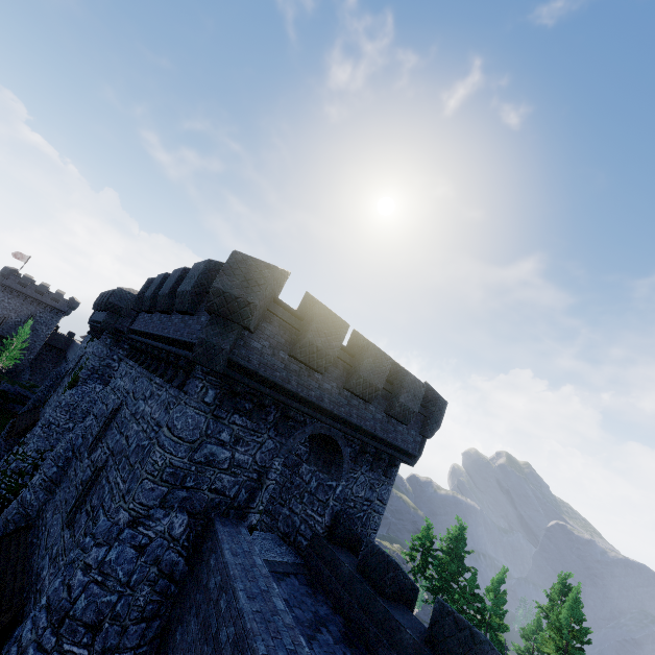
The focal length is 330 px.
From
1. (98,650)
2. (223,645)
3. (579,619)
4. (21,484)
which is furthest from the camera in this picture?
(579,619)

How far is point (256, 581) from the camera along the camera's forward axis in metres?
6.71

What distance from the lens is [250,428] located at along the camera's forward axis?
9775mm

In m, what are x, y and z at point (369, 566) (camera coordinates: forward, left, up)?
(9.42, -1.19, -6.78)

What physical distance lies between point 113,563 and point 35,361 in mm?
74421

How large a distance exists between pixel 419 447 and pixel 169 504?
32.8 ft

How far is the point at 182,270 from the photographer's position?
12.5 m

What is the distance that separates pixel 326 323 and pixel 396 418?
5.33m

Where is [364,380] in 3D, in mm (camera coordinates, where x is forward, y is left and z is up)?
(11372, -1262, -1814)

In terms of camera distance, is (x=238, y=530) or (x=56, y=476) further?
(x=56, y=476)

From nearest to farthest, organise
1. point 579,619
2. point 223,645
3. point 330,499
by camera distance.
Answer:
point 223,645 < point 330,499 < point 579,619

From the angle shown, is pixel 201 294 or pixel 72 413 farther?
pixel 72 413

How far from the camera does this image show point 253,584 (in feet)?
21.5

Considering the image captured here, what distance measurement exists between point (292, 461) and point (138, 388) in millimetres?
8025

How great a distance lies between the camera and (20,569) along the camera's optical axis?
1016 cm

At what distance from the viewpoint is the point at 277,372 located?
9.73 meters

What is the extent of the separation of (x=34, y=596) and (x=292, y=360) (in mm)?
9422

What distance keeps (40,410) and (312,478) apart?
26.8 m

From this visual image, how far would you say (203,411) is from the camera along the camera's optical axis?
8.88m

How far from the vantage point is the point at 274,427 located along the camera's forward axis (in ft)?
33.7

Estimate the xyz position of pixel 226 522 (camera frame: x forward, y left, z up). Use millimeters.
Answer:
(9079, 2736, -5301)

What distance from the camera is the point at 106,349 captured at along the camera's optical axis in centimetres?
2422
